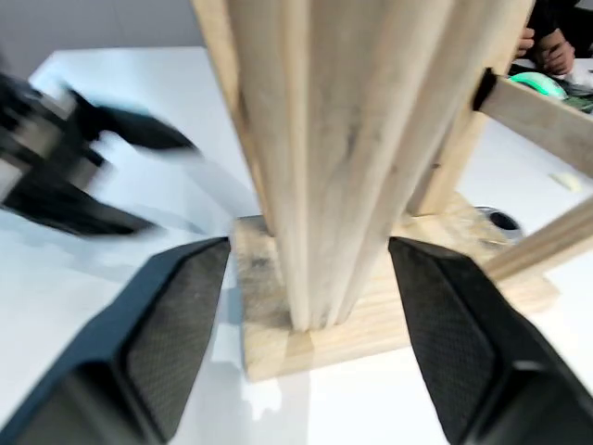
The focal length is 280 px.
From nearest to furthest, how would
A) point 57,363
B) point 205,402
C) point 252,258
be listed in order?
point 57,363 → point 205,402 → point 252,258

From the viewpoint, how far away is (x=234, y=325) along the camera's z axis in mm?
205

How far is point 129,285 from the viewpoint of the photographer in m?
0.07

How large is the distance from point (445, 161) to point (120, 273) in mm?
278

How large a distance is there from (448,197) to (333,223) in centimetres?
21.8

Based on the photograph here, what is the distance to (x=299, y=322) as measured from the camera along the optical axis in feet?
0.55

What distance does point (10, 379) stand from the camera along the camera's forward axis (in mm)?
173

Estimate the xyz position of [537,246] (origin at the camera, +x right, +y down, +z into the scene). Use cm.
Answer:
(13.1, 0.6, 15.5)

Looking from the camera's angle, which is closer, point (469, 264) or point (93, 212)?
point (469, 264)

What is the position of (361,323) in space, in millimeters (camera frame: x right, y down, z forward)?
(41, 58, 187)

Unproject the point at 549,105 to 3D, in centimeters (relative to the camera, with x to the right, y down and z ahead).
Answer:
(12.7, -6.7, 14.2)

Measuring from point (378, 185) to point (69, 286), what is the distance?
258 mm

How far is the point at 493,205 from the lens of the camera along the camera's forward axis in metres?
0.32

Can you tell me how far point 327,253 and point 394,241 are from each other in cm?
2.4

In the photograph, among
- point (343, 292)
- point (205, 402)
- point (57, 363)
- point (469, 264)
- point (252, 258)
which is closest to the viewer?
point (57, 363)

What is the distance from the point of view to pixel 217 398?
17.2cm

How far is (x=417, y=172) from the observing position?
7.3 cm

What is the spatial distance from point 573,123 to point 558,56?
86.8 cm

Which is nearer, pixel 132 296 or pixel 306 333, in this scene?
pixel 132 296

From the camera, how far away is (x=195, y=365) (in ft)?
0.25

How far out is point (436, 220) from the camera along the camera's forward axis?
0.27m

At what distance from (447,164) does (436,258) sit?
182mm
